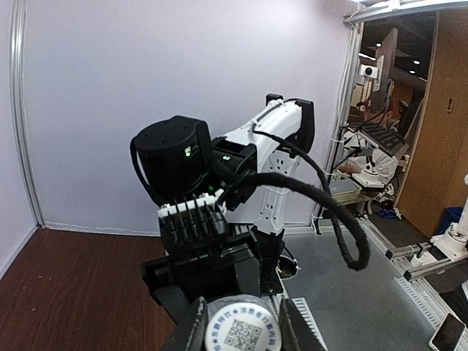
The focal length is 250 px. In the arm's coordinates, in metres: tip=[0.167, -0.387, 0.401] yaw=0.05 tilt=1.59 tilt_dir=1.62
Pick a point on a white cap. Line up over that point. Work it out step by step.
White cap: at (243, 325)
Where the gripper would land: (243, 310)
Gap right in the picture ≈ -0.001 m
Gap up in the picture ≈ -0.013 m
Picture right, in the arm's axes = (cos(yaw), sin(yaw)) = (cos(0.05), sin(0.05)) = (0.999, 0.050)
Picture up, in the arm's axes = (-sin(yaw), cos(yaw)) = (-0.050, 0.999)
Move = gap right * picture right + gap up * picture up = -0.001 * (0.999, 0.050) + (-0.013) * (-0.050, 0.999) = (0.000, -0.013) m
New position = tip + move = (0.167, -0.387) + (0.000, -0.013) = (0.167, -0.400) m
Distance to move = sqrt(0.000^2 + (-0.013)^2) = 0.013 m
Lined up to begin with (within 0.02 m)? 0.013 < 0.02, so yes
